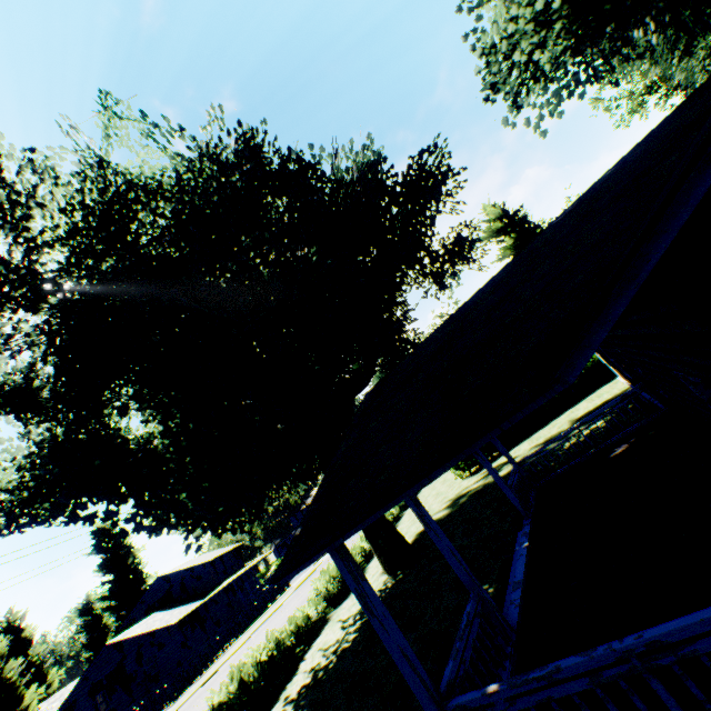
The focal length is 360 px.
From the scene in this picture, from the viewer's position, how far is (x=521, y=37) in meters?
12.2

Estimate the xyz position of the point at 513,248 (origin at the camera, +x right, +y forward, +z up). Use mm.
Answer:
(17673, 39688, 11968)

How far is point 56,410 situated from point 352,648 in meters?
13.1

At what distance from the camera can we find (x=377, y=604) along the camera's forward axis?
4.84 m

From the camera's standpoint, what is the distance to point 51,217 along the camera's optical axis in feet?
42.0

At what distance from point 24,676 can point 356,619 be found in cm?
6961

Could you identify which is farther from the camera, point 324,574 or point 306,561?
point 324,574

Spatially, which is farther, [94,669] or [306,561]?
[94,669]

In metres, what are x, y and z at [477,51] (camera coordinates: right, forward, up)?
(4.80, 14.02, 11.99)

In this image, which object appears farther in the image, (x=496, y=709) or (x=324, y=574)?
(x=324, y=574)

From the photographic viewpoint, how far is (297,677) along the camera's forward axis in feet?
42.1

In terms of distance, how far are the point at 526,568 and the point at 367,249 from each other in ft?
50.0

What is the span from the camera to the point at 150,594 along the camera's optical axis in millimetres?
43906

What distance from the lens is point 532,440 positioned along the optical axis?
21172 mm

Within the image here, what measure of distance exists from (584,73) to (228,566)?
59614mm

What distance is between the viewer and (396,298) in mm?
21547

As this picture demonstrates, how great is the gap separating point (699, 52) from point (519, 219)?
81.9 ft

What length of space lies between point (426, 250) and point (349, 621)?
751 inches

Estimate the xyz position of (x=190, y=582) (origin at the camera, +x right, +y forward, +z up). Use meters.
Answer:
(-20.36, 43.88, -28.04)

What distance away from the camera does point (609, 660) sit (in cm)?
355

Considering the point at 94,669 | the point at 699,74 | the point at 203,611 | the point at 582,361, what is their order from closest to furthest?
1. the point at 582,361
2. the point at 699,74
3. the point at 94,669
4. the point at 203,611

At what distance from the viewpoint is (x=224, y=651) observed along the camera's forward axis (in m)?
29.2

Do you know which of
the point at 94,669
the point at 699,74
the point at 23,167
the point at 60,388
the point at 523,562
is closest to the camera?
the point at 523,562
